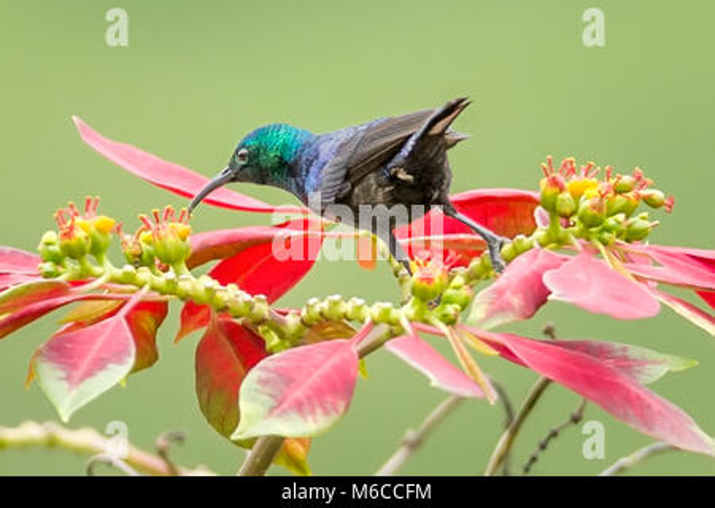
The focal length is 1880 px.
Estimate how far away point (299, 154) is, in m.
0.775
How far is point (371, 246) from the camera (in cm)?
68.8
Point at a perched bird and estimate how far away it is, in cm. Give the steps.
Position in the image: (361, 172)
Opposite edges: (231, 159), (501, 238)
Size in the image = sqrt((501 - 231)^2 + (238 - 159)^2) = 281 px
Real size: about 11.1 cm
Distance = focal length * real size / size in the image = 1880 * 11.1 / 281 = 74.3 cm
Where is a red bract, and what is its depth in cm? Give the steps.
Position in the image: (255, 262)
Opposite edges: (181, 310), (320, 230)
Size in the image = sqrt((320 - 181)^2 + (310 - 230)^2) = 160 px
Real size: about 5.6 cm
Distance = focal length * real size / size in the image = 1880 * 5.6 / 160 = 65.8 cm
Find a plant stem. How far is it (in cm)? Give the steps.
Position in the image: (515, 427)
Opposite edges: (486, 475), (545, 378)
Size in the image = sqrt((545 - 486)^2 + (475 - 378)^2) = 114 px
Real size: about 4.1 cm
Distance = focal length * real size / size in the image = 1880 * 4.1 / 114 = 67.6 cm
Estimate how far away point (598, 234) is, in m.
0.609
